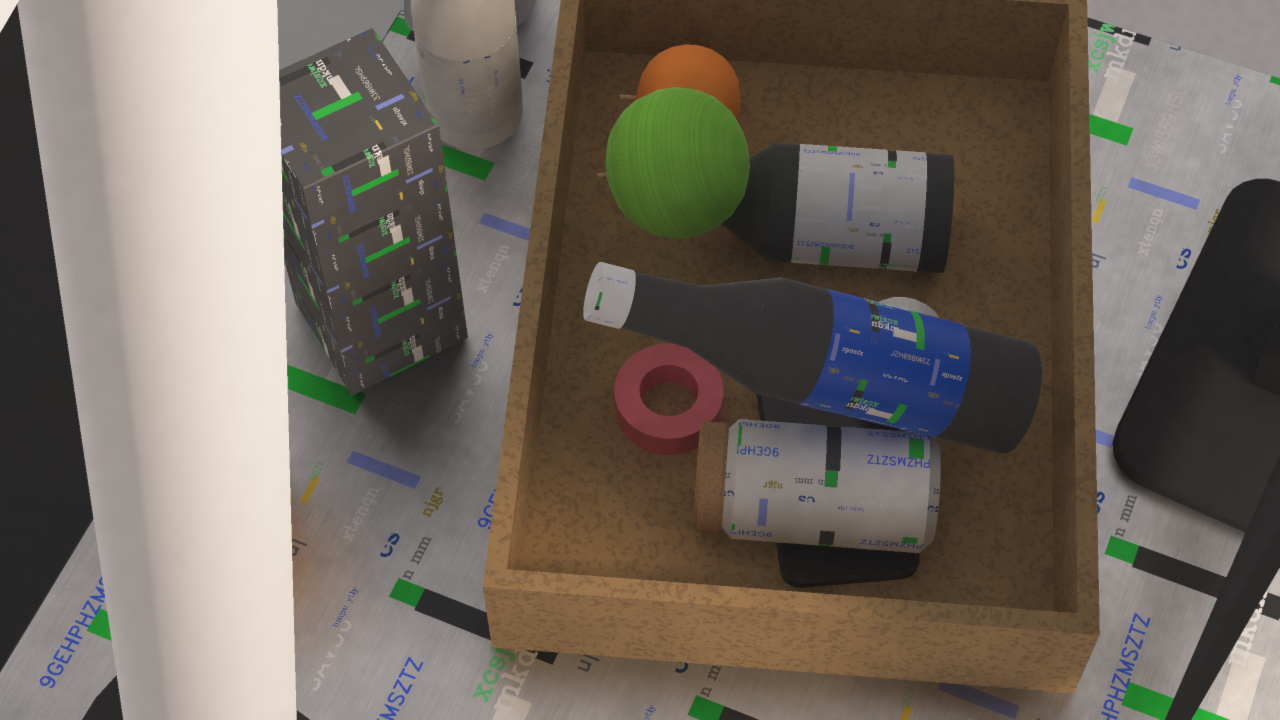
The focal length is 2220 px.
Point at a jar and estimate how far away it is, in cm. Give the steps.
Pixel: (818, 485)
Edges: (696, 475), (939, 494)
Size in the image = √((939 - 696)² + (494 - 475)²) = 244 px
True size ≈ 12.4 cm
Distance = focal length × true size / size in the image = 2220 × 12.4 / 244 = 112.8 cm
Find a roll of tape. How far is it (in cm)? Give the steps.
Pixel: (663, 370)
Edges: (614, 399), (722, 399)
Size in the image = 722 - 614 = 108 px
True size ≈ 5.8 cm
Distance = focal length × true size / size in the image = 2220 × 5.8 / 108 = 119.2 cm
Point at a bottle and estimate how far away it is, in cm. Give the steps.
Pixel: (848, 207)
Edges: (742, 199), (951, 214)
Size in the image = √((951 - 742)² + (214 - 199)²) = 210 px
True size ≈ 11.5 cm
Distance = focal length × true size / size in the image = 2220 × 11.5 / 210 = 121.6 cm
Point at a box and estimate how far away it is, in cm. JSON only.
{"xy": [367, 213], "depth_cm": 109.5}
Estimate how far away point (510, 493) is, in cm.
111.0
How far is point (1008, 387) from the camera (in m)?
1.12
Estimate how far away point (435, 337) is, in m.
1.22
